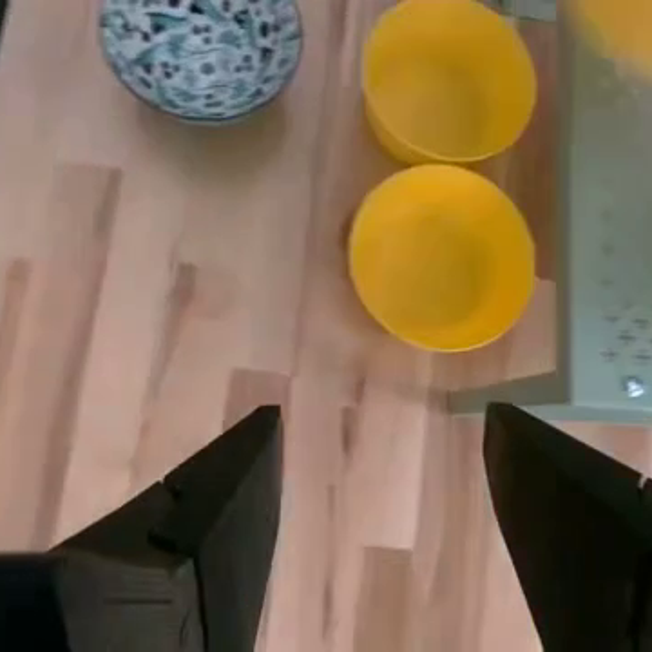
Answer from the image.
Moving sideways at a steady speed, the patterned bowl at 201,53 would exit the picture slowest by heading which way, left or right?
right

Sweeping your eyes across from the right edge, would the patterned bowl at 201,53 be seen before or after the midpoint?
after

